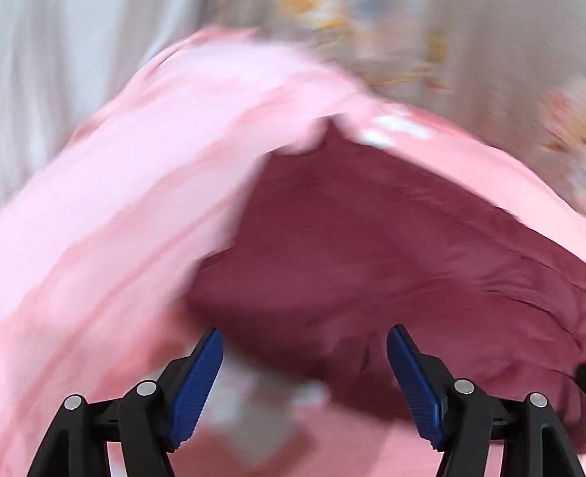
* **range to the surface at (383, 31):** 0.373m
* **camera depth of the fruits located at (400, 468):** fruits not visible
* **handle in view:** false
